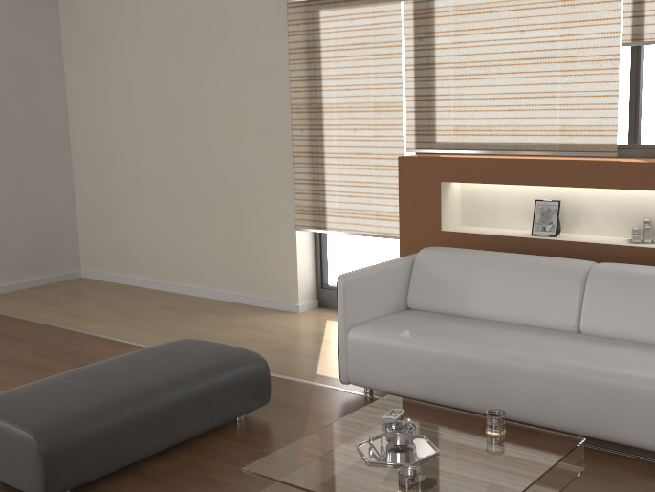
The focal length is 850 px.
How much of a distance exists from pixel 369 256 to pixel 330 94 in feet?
3.98

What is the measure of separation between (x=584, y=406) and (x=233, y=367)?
1646mm

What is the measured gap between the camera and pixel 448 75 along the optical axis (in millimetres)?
5319

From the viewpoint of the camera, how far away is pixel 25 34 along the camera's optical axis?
24.6ft

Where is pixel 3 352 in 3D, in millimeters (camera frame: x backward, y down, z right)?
(-5658, 696, -2108)

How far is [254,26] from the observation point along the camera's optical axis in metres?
6.31

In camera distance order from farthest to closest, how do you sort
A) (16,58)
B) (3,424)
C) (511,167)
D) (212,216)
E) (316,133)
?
(16,58) > (212,216) > (316,133) > (511,167) > (3,424)

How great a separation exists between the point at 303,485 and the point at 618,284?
2116mm

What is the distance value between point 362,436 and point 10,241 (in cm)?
526

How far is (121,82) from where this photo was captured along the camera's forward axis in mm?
7354

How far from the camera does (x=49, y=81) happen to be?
7.72 metres

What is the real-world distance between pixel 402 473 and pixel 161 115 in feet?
16.3

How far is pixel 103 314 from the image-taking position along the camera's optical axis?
21.7 feet

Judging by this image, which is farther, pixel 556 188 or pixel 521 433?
pixel 556 188

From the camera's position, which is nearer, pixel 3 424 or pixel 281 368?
pixel 3 424

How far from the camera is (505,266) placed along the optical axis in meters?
4.56

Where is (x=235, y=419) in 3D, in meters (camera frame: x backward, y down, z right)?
(-4.26, 0.87, -0.46)

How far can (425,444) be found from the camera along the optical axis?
3111 millimetres

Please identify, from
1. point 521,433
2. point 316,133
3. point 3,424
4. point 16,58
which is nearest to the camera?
point 521,433

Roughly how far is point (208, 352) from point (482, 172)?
205cm

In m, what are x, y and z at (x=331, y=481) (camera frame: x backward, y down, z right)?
(-2.84, 0.79, 0.01)

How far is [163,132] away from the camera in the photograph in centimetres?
712
